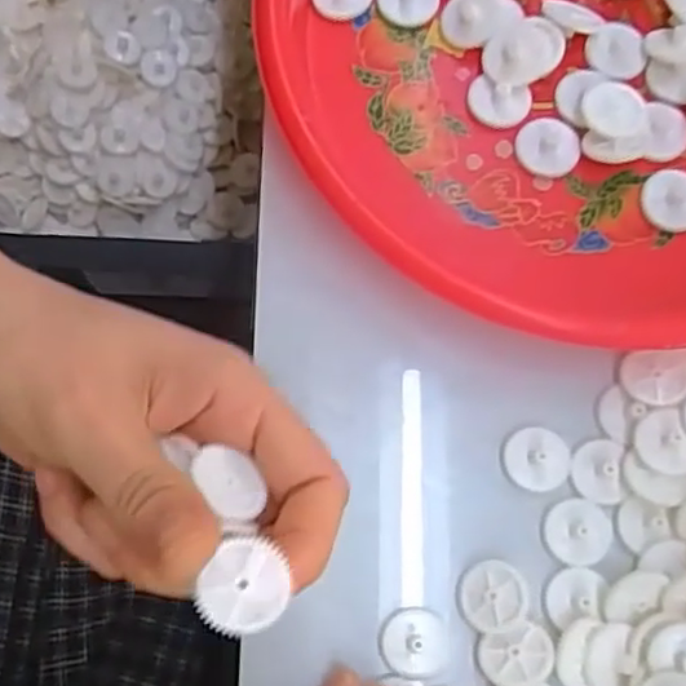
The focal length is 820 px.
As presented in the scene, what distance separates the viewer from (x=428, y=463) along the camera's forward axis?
0.884 feet

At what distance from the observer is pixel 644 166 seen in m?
0.295

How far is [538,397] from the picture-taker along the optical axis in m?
0.274

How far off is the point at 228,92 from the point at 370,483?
0.309 meters

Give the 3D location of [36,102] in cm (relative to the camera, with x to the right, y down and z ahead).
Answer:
(-17.5, -13.6, 46.9)

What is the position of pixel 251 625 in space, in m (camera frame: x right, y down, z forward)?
(-0.021, 0.064, 0.179)

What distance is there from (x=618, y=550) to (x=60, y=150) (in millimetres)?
373

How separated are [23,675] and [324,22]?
11.36 inches

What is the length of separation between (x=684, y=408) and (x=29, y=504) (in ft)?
0.850

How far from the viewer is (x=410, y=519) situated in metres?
0.264

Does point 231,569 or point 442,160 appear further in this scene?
point 442,160

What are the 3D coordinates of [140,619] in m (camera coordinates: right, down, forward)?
(-0.086, 0.117, 0.335)

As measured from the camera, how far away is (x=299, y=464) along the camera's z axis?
21.4 cm

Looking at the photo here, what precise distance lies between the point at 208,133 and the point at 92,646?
0.986ft

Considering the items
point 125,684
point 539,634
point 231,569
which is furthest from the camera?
point 125,684

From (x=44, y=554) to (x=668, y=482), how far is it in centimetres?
25.0

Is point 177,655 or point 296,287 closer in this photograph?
point 296,287

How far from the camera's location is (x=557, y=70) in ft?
0.996

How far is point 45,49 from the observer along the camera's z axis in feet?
1.542

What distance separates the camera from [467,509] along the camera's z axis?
0.267 metres

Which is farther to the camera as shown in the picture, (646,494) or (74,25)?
(74,25)

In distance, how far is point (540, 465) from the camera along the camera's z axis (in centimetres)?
27.0

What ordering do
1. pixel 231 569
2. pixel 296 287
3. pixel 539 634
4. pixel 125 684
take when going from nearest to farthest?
pixel 231 569, pixel 539 634, pixel 296 287, pixel 125 684
